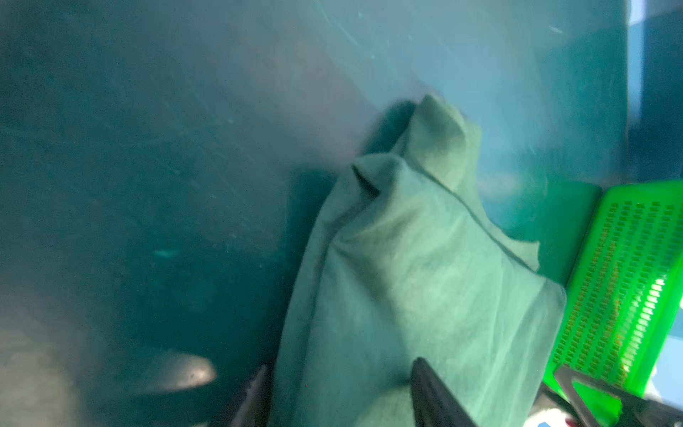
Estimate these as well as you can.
What's the depth to the surface at column 222, row 205 (centimetres)? A rough figure will do. Tell me briefly.
The surface at column 222, row 205 sits about 8 cm away.
Estimate the distance from the camera to the surface at column 95, row 404. (Unit: centimetres) A rough figure will do. Tell me briefly.
Around 7 cm.
Estimate the true distance between the surface at column 183, row 27 and the surface at column 222, row 205. (Unit: centimetres) A rough figure will do. Tell me briefly.
Estimated: 4 cm.
How far from the surface at column 95, row 404 is the surface at column 268, row 391 (centimetres)? A rough figure will do. Tell me briefly.
It's about 5 cm.
For the surface at column 183, row 27 and the surface at column 599, row 388, whose distance to the camera is larger? Tell me briefly.
The surface at column 599, row 388.
At what distance from the camera does the surface at column 459, row 257 appear (centimetres)? A rough figure will do. Tell me briefly.
Around 11 cm.
Let me know the depth of the surface at column 486, row 338. (Unit: centimetres) A rough figure will do. Tell me briefly.
14 cm or so.
What's the camera's distance to the surface at column 268, row 391 (centimetres)? A rough figure will do. Tell me briefly.
About 9 cm.
